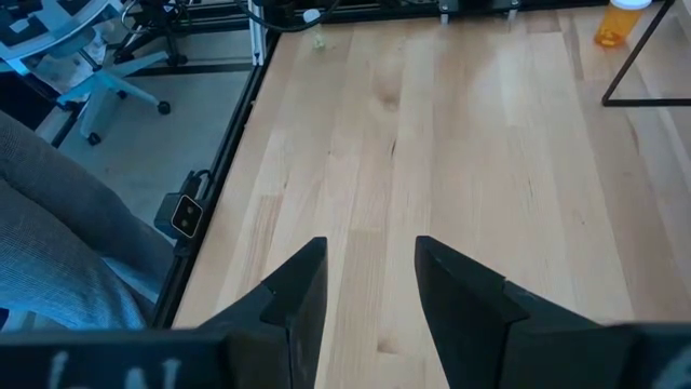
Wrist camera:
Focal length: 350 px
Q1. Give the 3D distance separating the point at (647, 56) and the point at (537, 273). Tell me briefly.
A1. About 369 millimetres apart.

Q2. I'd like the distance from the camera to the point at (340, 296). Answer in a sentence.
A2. It's 377 millimetres away.

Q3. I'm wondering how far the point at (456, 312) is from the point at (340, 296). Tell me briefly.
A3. About 305 millimetres.

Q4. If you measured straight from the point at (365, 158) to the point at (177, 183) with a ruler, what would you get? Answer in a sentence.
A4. They're about 1348 millimetres apart.

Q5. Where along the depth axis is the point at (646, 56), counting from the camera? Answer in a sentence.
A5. The point at (646, 56) sits about 475 millimetres away.

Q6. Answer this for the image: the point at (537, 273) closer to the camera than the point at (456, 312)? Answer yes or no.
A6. no

